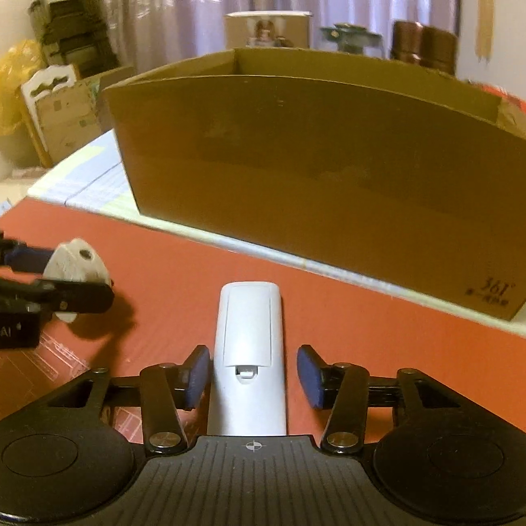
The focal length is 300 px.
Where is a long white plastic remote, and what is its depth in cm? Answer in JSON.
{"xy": [248, 388], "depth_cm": 12.6}
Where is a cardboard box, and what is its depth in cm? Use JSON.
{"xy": [390, 170], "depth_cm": 14.4}
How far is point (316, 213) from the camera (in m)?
0.189
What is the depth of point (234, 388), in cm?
12.7
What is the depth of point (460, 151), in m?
0.115
